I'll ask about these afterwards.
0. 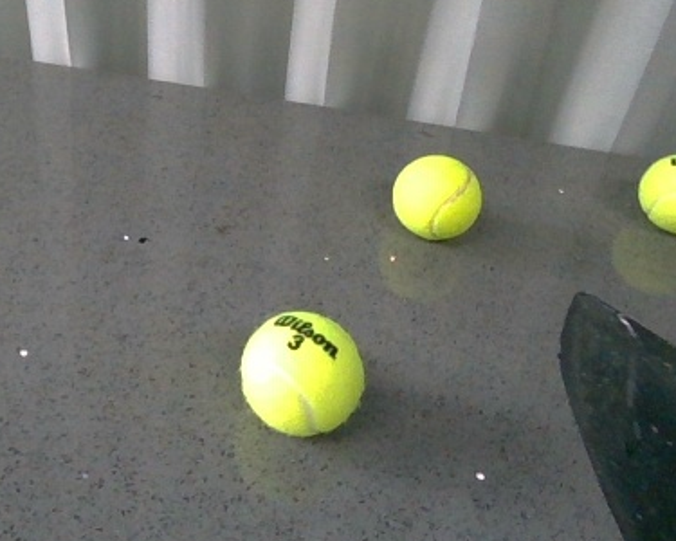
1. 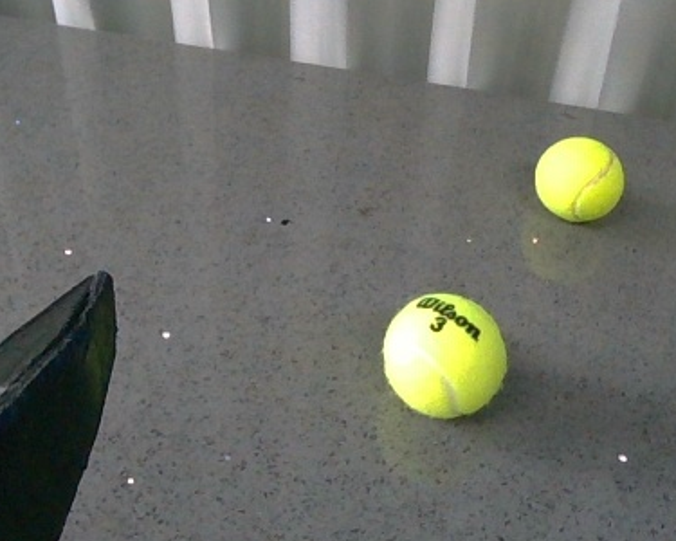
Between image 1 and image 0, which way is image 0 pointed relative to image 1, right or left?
right
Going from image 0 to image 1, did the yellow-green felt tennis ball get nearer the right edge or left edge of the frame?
right edge
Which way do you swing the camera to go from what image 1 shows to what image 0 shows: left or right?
right
